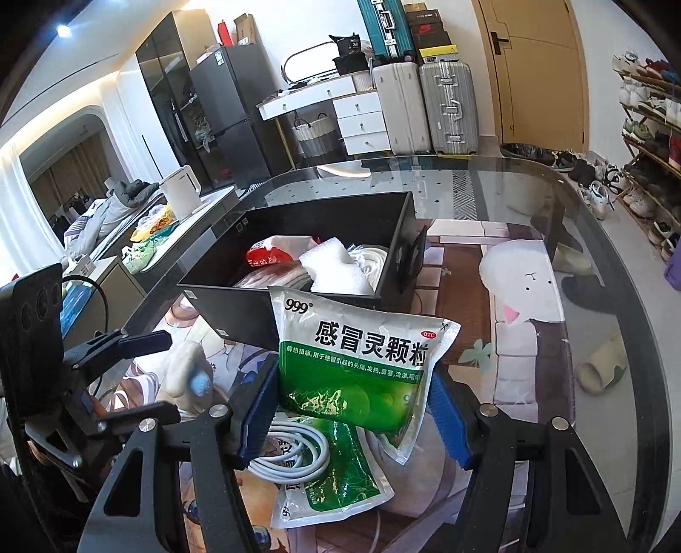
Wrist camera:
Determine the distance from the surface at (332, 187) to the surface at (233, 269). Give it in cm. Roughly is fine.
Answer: Roughly 31 cm.
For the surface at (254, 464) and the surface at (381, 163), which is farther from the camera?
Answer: The surface at (381, 163).
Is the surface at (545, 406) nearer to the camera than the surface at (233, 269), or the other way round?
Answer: The surface at (545, 406).
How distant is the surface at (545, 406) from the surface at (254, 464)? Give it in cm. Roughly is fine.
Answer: Roughly 18 cm.
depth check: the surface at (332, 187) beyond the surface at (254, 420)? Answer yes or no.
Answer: Yes.
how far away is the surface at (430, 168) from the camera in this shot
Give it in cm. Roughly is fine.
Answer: Roughly 44 cm.
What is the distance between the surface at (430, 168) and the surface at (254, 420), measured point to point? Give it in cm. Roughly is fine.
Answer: Roughly 49 cm.
